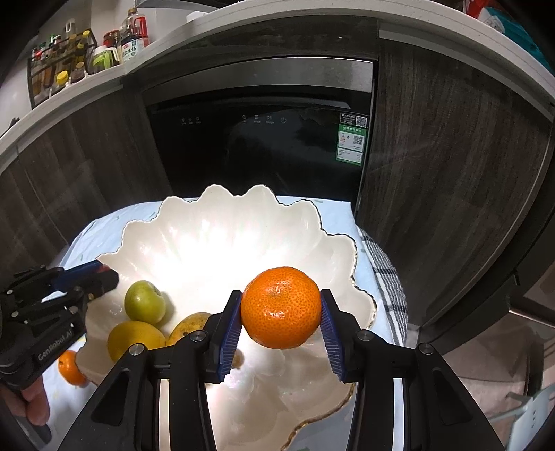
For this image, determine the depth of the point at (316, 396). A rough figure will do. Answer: Approximately 11 cm.
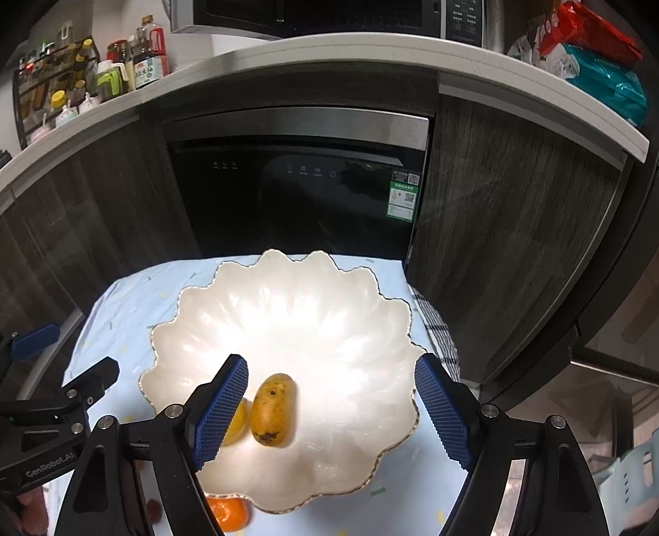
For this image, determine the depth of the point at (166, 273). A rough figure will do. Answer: Approximately 40 cm.
